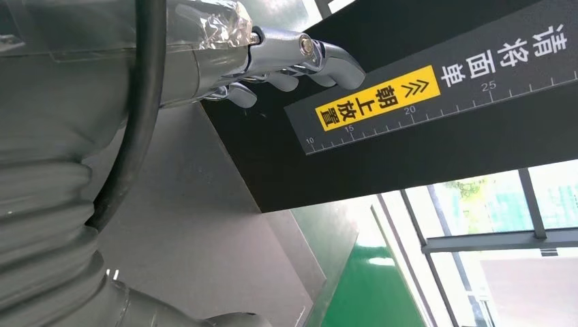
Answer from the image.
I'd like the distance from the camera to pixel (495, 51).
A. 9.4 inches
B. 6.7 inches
B
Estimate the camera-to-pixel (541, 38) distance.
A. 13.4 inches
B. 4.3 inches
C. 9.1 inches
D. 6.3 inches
D
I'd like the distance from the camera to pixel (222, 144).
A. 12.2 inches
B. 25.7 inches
A
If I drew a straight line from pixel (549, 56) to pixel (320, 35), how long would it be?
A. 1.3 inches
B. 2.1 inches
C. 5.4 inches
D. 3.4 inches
C
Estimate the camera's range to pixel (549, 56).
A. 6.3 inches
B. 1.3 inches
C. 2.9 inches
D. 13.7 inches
A
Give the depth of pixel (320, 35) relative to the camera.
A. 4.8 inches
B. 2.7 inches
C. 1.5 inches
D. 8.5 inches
D
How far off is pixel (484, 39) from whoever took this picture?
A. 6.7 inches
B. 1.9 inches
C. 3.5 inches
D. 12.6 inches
A
